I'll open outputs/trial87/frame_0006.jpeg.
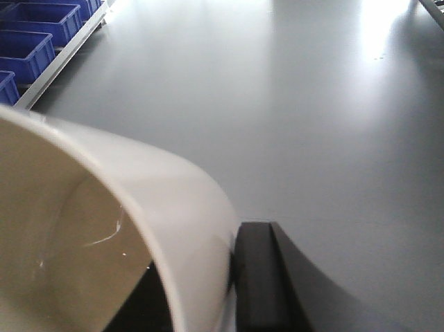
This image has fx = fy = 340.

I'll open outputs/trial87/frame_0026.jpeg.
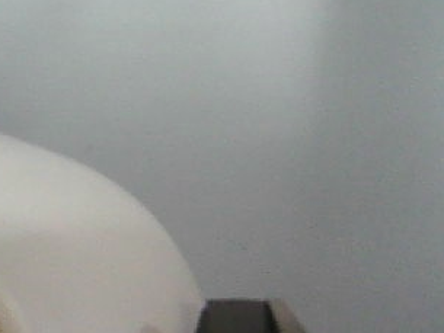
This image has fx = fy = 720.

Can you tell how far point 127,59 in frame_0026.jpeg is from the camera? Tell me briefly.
Estimated at 192.2 cm.
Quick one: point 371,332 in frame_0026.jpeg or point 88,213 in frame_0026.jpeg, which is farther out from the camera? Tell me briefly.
My answer is point 371,332 in frame_0026.jpeg.
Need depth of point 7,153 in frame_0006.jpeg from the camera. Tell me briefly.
12.9 cm, roughly.
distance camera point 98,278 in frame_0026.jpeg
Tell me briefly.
That's 10.4 cm.
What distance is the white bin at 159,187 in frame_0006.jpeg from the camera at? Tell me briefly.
I'd say 8.6 cm.
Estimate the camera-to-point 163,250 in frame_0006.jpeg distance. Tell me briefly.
That's 7.1 cm.
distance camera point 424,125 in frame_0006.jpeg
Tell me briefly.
Roughly 155.1 cm from the viewpoint.
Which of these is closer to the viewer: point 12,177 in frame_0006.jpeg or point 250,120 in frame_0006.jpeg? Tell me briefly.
Point 12,177 in frame_0006.jpeg sits closer.
